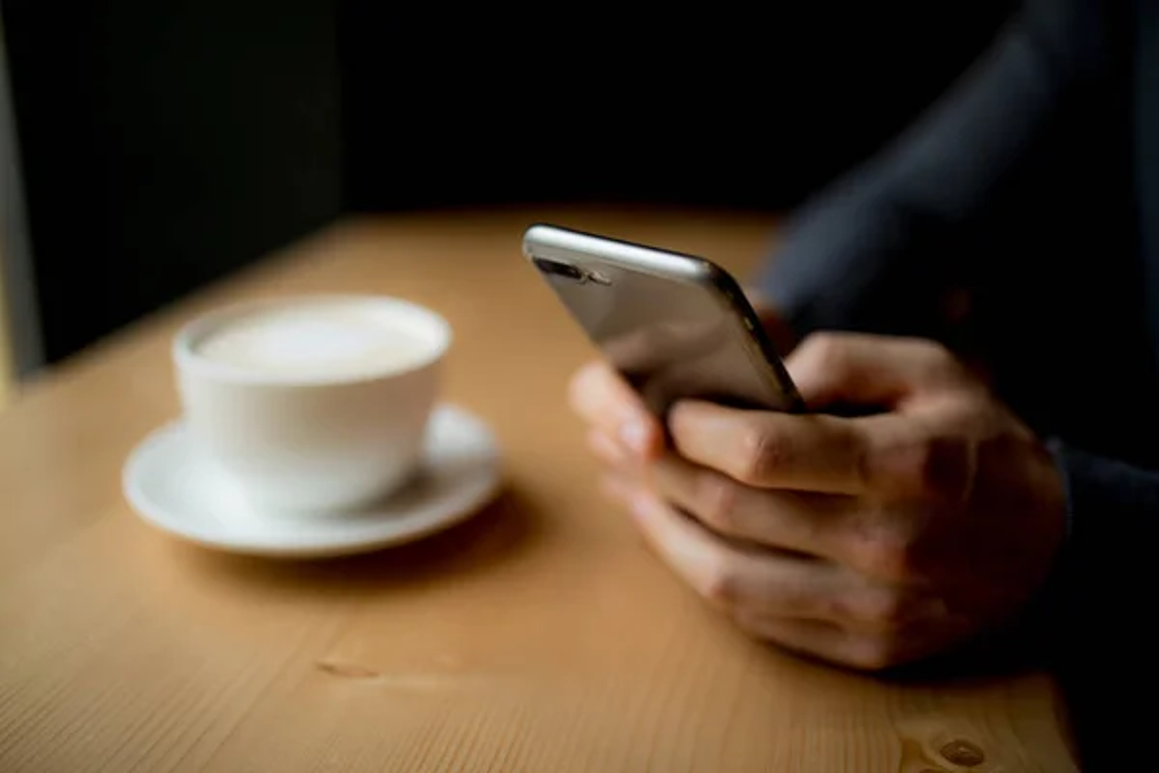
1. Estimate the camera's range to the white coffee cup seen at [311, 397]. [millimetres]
Maybe 663 mm.
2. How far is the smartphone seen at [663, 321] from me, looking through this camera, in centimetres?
It's roughly 61.5 cm from the lens.
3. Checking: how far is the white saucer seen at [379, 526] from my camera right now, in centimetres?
Around 68.3 cm.
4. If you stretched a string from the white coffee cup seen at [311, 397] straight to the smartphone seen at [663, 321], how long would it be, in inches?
Best guess: 5.4 in.
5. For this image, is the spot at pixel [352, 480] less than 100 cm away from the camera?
yes
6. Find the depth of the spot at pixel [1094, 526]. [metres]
The spot at pixel [1094, 526] sits about 0.649 m away.
